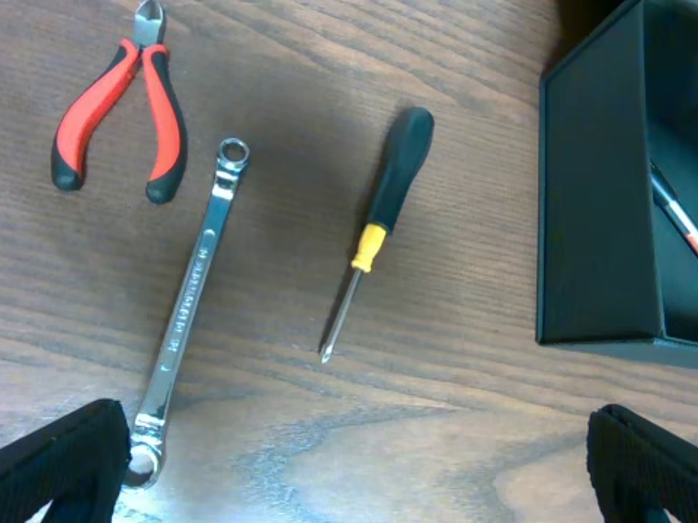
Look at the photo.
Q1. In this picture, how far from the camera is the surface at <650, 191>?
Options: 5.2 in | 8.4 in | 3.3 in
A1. 8.4 in

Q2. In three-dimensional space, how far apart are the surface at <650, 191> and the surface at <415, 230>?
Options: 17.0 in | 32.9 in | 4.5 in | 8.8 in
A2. 4.5 in

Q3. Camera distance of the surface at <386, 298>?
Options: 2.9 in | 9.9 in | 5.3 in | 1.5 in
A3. 9.9 in

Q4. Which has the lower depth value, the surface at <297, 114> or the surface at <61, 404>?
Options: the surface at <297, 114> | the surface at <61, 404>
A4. the surface at <61, 404>

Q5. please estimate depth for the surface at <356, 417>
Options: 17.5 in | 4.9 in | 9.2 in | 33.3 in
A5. 9.2 in

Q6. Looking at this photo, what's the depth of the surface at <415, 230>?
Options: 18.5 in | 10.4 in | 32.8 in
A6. 10.4 in

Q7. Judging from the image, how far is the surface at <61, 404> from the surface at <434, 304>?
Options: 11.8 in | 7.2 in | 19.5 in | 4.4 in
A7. 7.2 in

